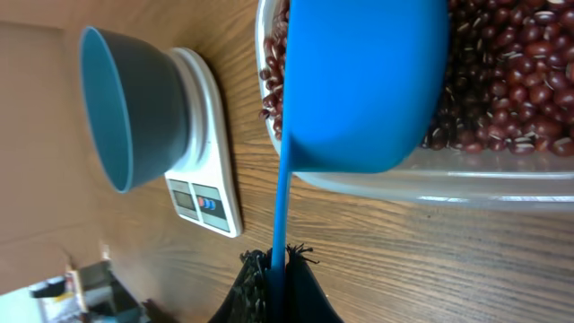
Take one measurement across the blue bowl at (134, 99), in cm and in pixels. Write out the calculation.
Physical size ≈ 13.6 cm
Edge pixels: (119, 34), (152, 179)
Size in pixels = √((152 - 119)² + (179 - 34)²) = 149 px
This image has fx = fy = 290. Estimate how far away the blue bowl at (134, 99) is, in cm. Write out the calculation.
Distance from the camera = focal length · physical size / size in pixels = 290 · 13.6 / 149 = 26.5 cm
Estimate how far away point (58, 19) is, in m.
0.890
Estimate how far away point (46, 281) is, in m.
0.915
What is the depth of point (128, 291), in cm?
86.9
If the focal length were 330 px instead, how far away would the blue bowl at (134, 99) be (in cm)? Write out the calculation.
Distance from the camera = focal length · physical size / size in pixels = 330 · 13.6 / 149 = 30.1 cm
